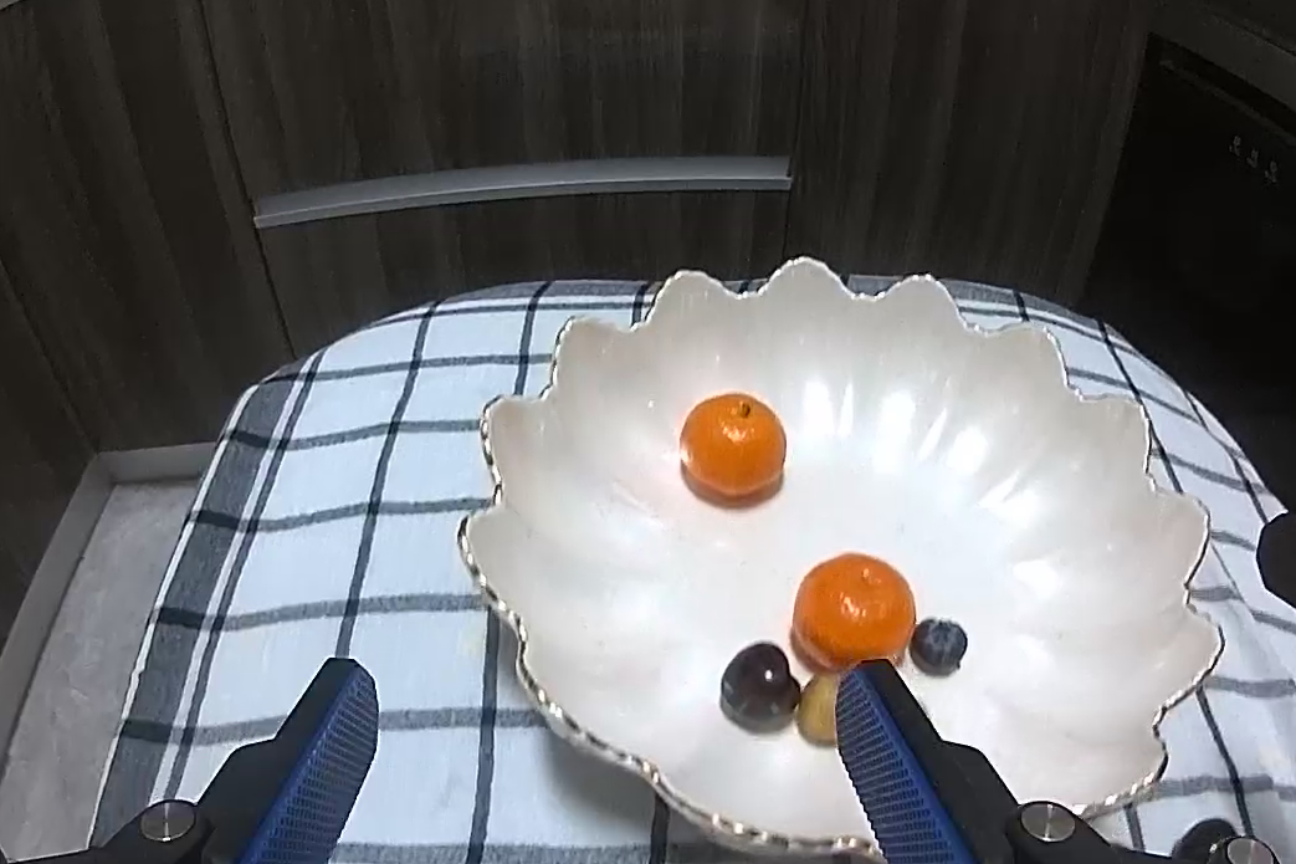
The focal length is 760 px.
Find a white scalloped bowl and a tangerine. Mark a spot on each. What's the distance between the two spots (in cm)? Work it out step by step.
White scalloped bowl: pixel (942, 451), depth: about 33.8 cm
Tangerine: pixel (736, 446), depth: about 31.3 cm
Offset in the image plane: about 10.6 cm
Depth offset = 33.8 - 31.3 = 2.5 cm
Distance = sqrt(offset in the image plane^2 + depth offset^2) = sqrt(10.6^2 + 2.5^2) = 10.9 cm
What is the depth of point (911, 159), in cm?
73.9
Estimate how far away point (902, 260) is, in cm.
83.1
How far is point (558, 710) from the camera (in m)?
0.194
